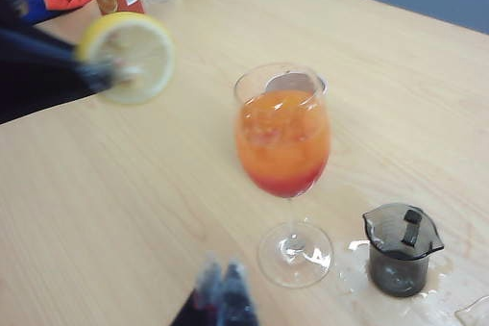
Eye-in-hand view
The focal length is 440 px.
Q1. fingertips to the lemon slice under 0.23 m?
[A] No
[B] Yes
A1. B

